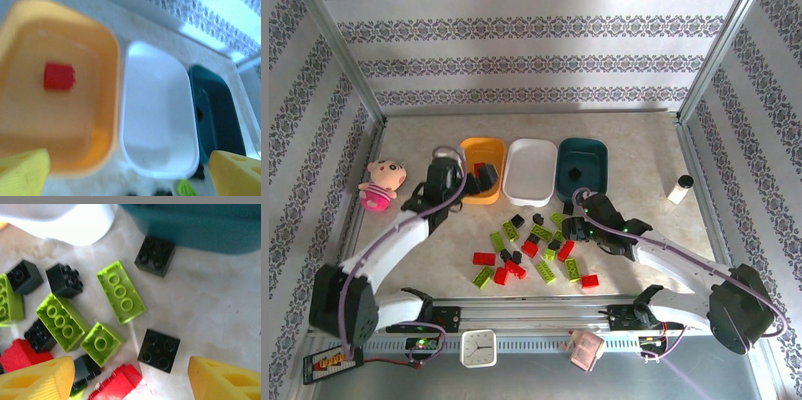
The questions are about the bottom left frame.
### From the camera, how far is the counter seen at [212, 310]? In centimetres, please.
Around 15.5 cm.

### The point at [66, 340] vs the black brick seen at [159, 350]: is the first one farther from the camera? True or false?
True

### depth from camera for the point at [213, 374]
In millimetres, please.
That's 69 mm.

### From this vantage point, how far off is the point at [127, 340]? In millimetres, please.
About 174 mm.

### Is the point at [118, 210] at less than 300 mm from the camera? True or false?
True

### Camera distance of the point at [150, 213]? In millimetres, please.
116 mm.

